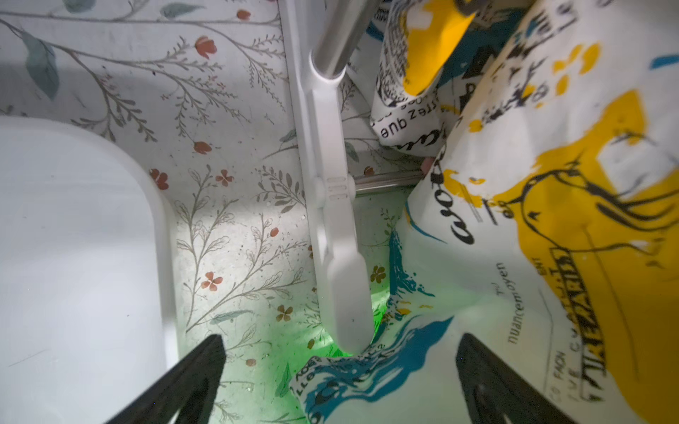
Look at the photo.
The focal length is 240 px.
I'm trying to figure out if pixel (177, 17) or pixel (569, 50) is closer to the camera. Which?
Looks like pixel (569, 50).
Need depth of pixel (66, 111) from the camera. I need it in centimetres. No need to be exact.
Roughly 15 centimeters.
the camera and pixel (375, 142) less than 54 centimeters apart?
yes
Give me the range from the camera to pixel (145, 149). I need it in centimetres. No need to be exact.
Estimated at 17 centimeters.
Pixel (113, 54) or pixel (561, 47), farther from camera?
Looks like pixel (113, 54).
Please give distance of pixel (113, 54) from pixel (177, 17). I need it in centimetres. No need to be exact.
~5 centimeters
